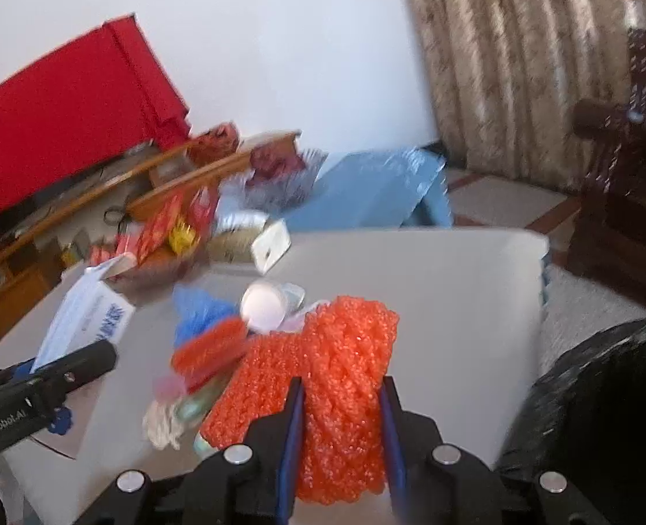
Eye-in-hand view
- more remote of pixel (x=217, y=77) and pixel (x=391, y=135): pixel (x=391, y=135)
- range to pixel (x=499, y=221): 153 cm
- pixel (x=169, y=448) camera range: 29 cm
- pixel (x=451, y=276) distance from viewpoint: 41 cm
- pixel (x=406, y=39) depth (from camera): 212 cm
